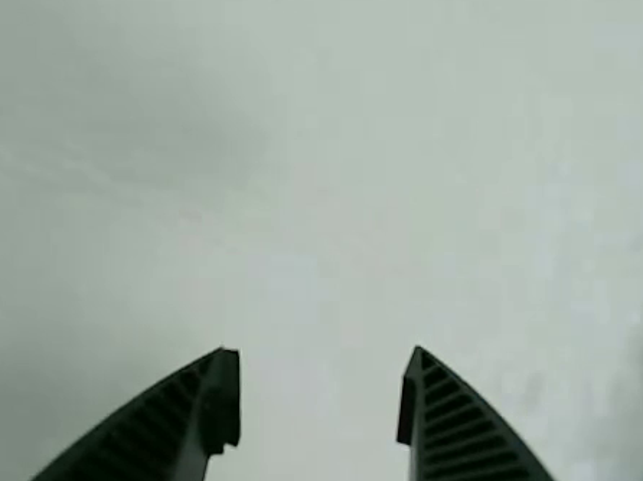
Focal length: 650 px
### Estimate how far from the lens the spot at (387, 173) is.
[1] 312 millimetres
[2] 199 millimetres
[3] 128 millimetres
2

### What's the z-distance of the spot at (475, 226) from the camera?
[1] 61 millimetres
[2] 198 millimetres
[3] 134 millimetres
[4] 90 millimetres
2

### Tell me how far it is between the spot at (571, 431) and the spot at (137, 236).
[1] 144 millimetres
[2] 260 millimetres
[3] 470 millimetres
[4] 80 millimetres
1

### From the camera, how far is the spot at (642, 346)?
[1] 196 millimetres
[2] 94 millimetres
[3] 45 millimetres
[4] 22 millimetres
1

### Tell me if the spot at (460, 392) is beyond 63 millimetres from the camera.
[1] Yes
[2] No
1

